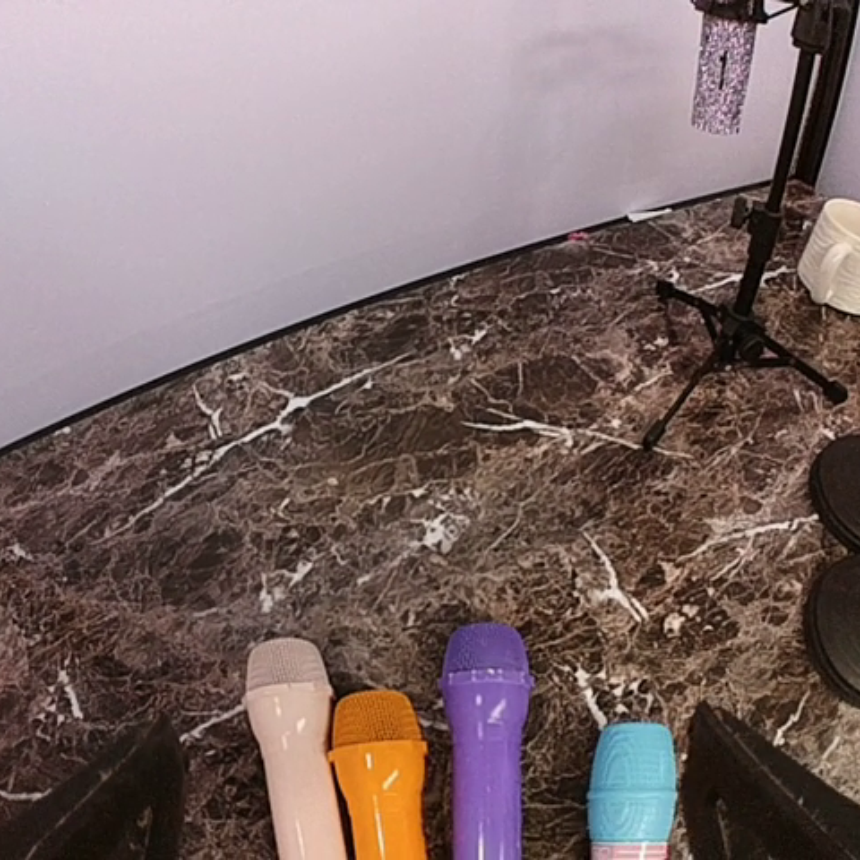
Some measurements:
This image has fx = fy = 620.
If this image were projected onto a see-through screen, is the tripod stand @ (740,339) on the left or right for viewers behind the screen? Left
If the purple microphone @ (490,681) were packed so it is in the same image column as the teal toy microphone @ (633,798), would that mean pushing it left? No
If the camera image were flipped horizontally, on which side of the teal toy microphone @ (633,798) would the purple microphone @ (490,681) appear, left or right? Right
